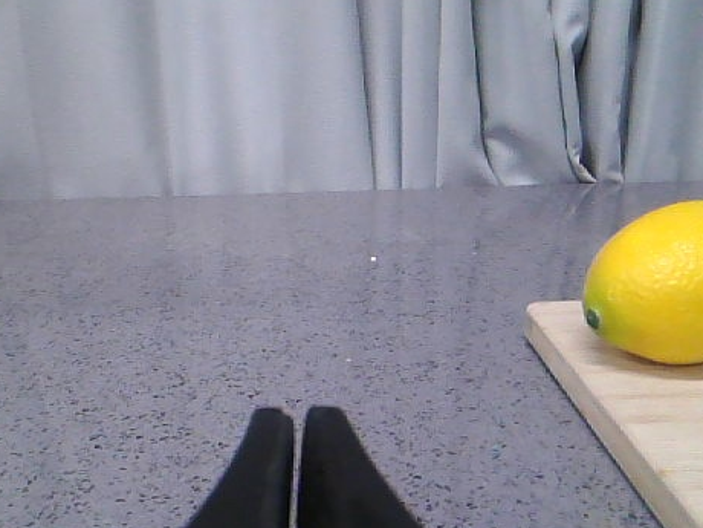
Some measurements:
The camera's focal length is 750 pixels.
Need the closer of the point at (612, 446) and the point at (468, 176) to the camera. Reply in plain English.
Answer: The point at (612, 446) is nearer the lens.
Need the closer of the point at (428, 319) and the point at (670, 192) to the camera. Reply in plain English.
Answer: The point at (428, 319) is nearer the lens.
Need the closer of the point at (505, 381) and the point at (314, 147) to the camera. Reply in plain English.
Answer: The point at (505, 381) is nearer the lens.
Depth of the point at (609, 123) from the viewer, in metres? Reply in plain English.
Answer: Maybe 0.712 m.
